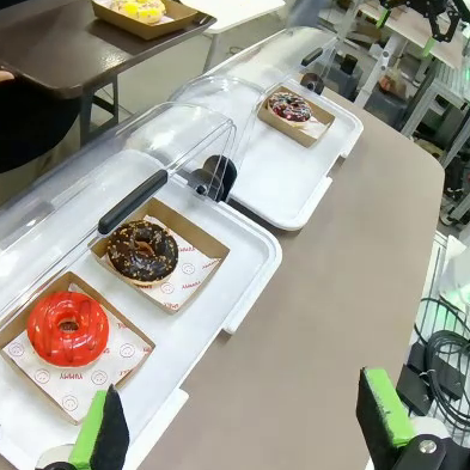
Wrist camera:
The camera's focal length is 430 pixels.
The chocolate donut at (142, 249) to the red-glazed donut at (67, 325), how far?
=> 15.5 centimetres
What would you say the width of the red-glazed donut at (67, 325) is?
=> 9.3 centimetres
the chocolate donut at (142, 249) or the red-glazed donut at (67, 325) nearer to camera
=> The red-glazed donut
